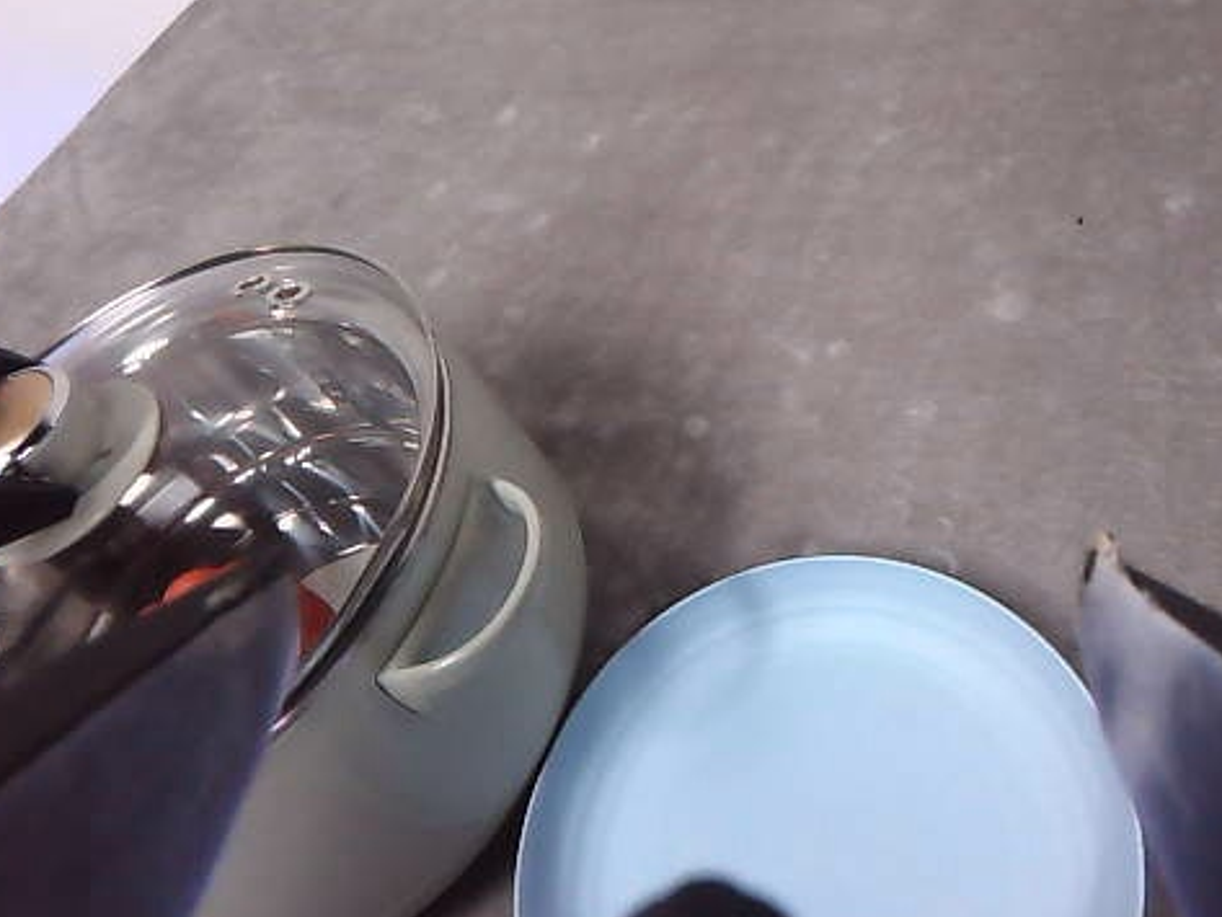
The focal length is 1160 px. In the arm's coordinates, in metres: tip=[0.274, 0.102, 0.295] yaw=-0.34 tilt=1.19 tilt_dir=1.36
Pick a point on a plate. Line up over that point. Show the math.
Plate: pixel (838, 776)
Going straight down, the gripper lands: below the picture
Gap right in the picture ≈ -0.026 m
Gap up in the picture ≈ 0.110 m
Picture right, in the arm's axes = (cos(yaw), sin(yaw)) = (cos(-0.34), sin(-0.34)) = (0.943, -0.333)
Picture up, in the arm's axes = (-sin(yaw), cos(yaw)) = (0.333, 0.943)
Move = gap right · picture right + gap up · picture up = -0.026 · (0.943, -0.333) + 0.110 · (0.333, 0.943) = (0.012, 0.112) m
Target = tip + move = (0.274, 0.102) + (0.012, 0.112) = (0.286, 0.214) m
Length of the move = √(0.012² + 0.112²) = 0.113 m
Lined up before moving (within 0.02 m)? 0.113 ≥ 0.02, so no
